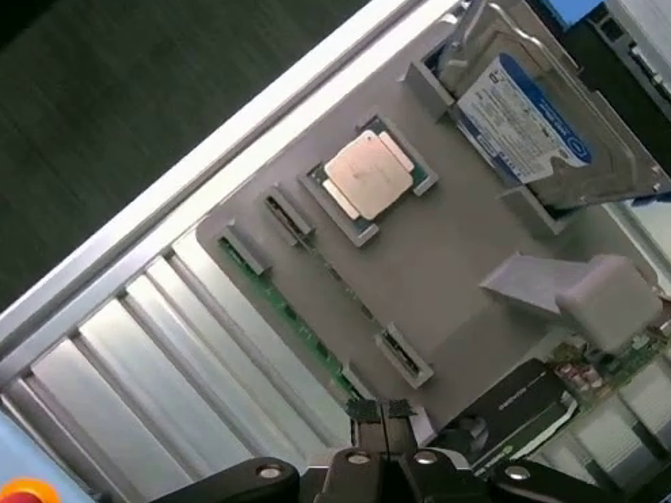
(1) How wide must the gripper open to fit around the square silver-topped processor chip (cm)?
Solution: about 4.4 centimetres
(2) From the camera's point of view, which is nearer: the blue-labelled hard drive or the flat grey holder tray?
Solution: the blue-labelled hard drive
